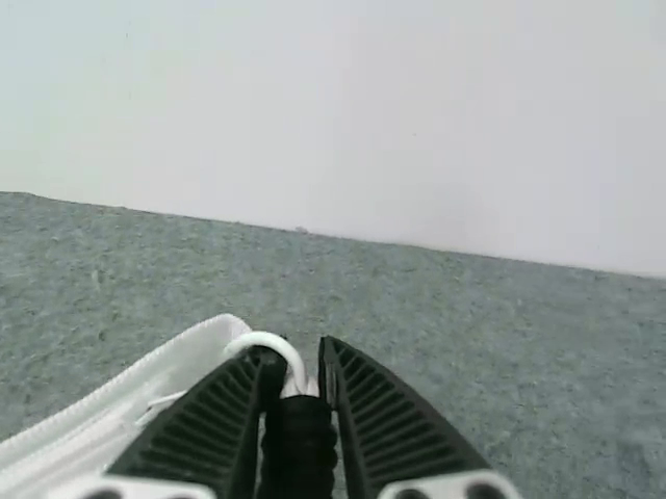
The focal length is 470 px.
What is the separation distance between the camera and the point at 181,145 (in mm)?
447

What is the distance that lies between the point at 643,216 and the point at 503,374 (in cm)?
22.9

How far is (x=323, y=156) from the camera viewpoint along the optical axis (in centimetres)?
44.5

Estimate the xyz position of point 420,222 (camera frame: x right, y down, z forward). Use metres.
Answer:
(0.081, -0.028, 0.486)

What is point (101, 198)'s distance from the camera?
19.28 inches

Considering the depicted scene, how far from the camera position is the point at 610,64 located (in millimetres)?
377

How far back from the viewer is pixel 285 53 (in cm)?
38.7

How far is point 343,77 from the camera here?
0.396m

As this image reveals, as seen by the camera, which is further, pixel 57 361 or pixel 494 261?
pixel 494 261

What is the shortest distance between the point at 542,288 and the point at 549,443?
165 millimetres

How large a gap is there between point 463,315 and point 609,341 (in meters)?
0.129

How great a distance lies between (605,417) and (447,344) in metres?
0.127

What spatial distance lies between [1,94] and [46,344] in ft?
0.777

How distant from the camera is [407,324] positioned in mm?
409

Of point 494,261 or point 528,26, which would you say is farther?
point 494,261

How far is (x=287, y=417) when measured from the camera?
113mm

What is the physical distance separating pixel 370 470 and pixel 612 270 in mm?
506

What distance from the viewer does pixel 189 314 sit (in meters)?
0.393

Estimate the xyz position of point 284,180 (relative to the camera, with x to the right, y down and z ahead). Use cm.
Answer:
(-5.7, -6.9, 46.4)

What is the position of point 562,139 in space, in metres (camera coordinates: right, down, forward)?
(0.195, -0.098, 0.417)
